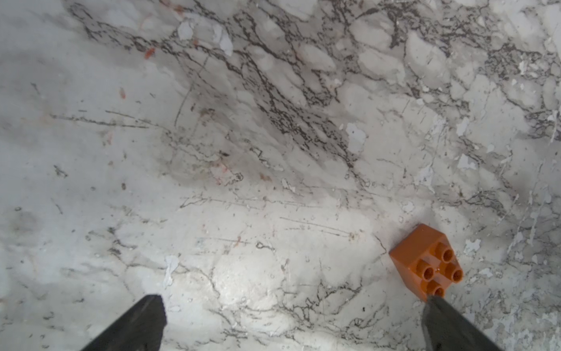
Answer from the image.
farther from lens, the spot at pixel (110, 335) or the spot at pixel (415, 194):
The spot at pixel (415, 194).
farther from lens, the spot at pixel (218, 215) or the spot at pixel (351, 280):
The spot at pixel (351, 280).
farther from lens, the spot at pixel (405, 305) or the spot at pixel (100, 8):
The spot at pixel (405, 305).
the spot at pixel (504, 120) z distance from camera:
18.6 cm.
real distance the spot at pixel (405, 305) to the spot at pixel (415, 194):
7.5 cm.
